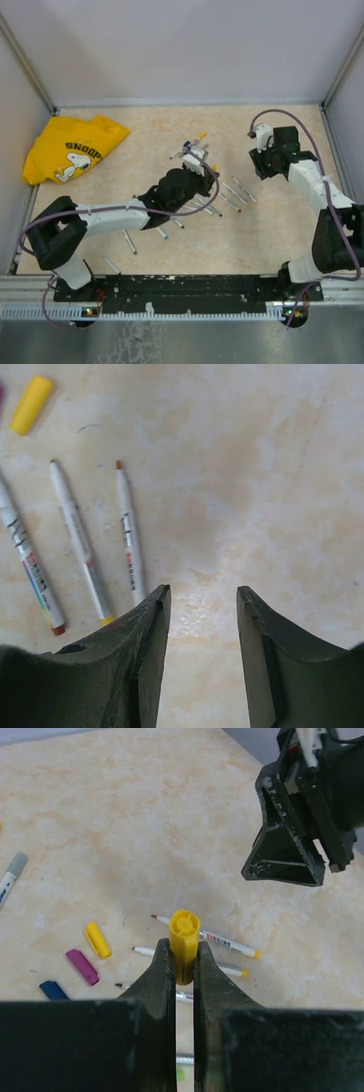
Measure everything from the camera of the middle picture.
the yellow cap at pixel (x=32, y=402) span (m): 0.042
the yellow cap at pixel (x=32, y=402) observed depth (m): 0.197
